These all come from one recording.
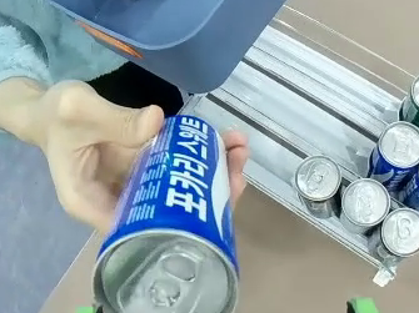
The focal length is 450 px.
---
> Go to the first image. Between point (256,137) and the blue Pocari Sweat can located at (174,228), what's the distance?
46.9 cm
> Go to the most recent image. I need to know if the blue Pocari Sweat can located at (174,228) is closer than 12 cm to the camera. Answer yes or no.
no
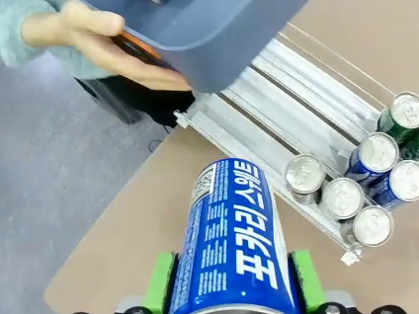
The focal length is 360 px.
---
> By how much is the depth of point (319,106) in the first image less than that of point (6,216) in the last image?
106.6 cm
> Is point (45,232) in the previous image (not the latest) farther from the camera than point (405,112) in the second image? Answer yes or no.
yes
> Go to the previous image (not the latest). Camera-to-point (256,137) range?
63.1 cm
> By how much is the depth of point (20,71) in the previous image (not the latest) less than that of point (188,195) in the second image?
24.7 cm
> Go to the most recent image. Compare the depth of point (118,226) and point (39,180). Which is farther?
point (39,180)
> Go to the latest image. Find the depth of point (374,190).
48.0 cm
